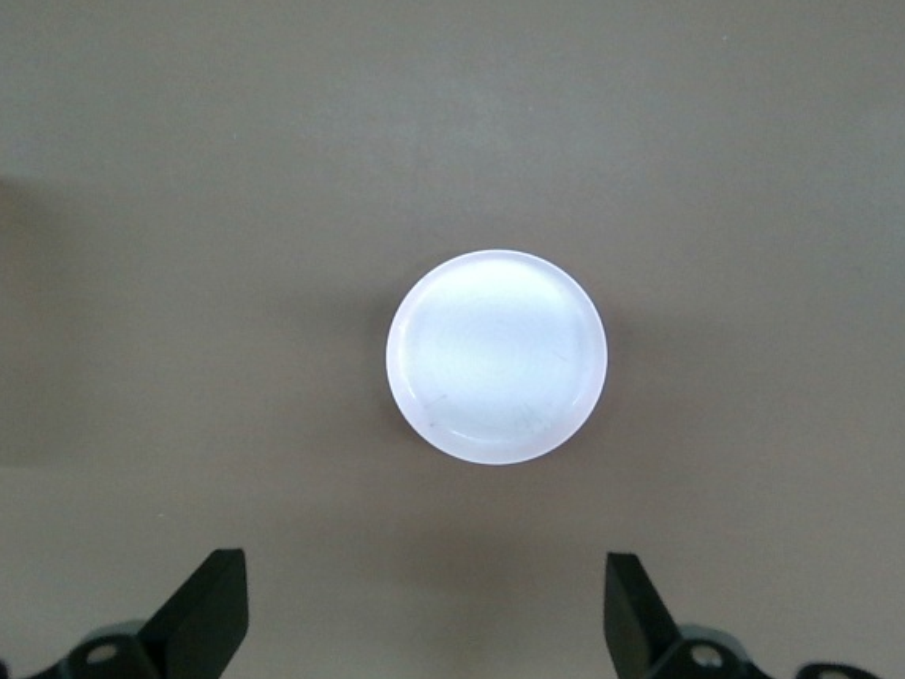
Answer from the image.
- width check, the plate vs 40 centimeters: is it wider
A) Yes
B) No
- B
- Camera distance of the plate?
A) 94 centimeters
B) 29 centimeters
C) 52 centimeters
D) 16 centimeters
- C
